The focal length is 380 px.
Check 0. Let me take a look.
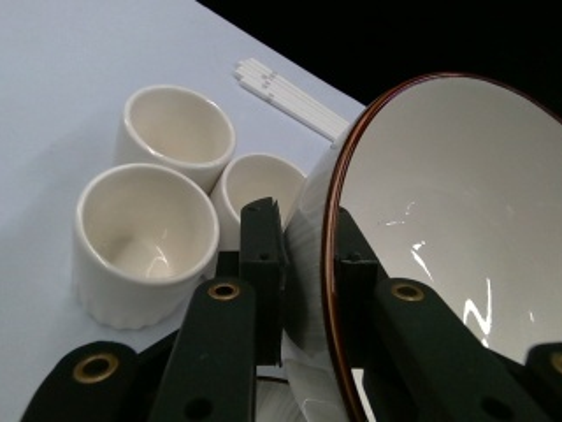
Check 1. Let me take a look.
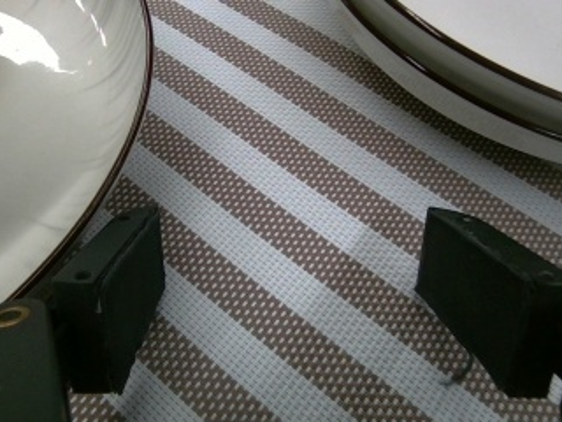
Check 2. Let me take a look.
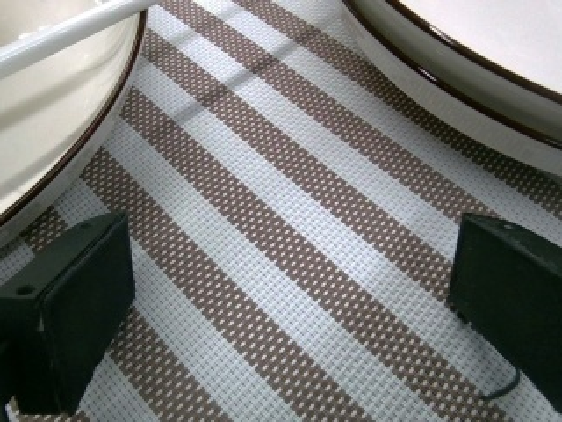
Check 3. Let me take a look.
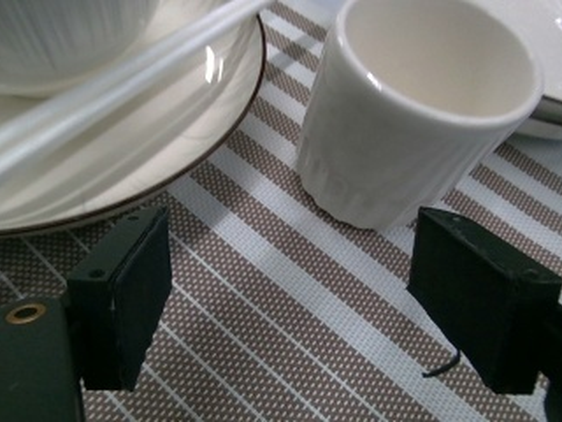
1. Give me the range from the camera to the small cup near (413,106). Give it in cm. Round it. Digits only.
10
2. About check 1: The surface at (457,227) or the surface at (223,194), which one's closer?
surface at (457,227)
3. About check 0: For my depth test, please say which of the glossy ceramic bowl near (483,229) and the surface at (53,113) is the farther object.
surface at (53,113)
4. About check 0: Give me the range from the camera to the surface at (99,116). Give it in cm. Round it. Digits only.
27
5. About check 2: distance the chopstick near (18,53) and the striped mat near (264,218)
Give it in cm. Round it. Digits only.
7
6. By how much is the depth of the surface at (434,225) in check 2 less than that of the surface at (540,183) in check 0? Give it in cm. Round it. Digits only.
6
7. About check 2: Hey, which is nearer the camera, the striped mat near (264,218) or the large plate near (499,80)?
large plate
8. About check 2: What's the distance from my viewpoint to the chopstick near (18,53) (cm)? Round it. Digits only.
8
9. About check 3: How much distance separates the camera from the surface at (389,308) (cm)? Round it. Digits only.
15
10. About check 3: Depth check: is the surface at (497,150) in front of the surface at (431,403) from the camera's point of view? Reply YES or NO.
NO
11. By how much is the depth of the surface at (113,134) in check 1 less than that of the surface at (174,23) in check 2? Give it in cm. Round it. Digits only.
4
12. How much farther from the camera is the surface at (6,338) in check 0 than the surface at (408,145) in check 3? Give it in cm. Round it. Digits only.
6
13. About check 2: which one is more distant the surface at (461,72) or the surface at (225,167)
surface at (225,167)
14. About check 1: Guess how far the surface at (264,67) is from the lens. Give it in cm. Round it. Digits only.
14
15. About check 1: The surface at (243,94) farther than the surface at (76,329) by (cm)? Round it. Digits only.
7
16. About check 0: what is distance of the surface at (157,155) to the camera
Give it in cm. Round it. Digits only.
18
